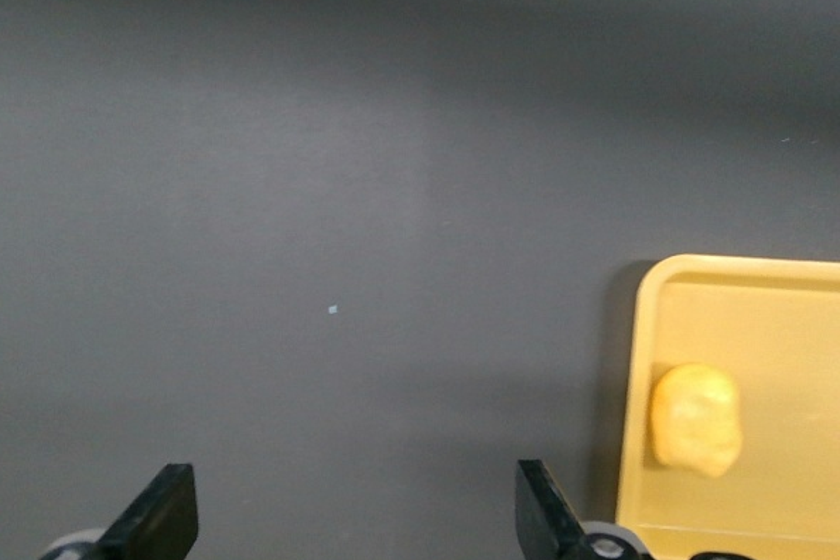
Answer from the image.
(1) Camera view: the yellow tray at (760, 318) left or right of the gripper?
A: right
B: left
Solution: A
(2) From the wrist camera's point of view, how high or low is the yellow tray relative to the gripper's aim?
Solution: 0.5 in up
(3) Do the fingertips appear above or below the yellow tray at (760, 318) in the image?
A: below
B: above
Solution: A
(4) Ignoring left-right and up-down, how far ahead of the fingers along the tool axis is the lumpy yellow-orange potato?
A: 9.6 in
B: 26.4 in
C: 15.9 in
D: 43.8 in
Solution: A
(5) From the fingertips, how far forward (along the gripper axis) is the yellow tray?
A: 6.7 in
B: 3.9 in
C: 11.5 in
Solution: C
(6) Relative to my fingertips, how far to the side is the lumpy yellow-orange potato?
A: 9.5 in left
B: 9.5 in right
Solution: B
